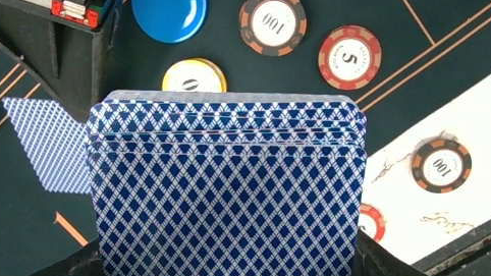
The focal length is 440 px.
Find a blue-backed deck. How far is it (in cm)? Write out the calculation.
Location: (224, 220)
Endpoints: (100, 252), (355, 252)
Apparent size = 355 - 100 = 255 px
True size ≈ 6.2 cm
Distance = focal length * true size / apparent size = 440 * 6.2 / 255 = 10.7 cm
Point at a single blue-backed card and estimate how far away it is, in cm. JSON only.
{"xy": [51, 144], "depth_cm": 33.5}
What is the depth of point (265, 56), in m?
0.301
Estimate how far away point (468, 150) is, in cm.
31.1
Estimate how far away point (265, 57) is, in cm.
30.1
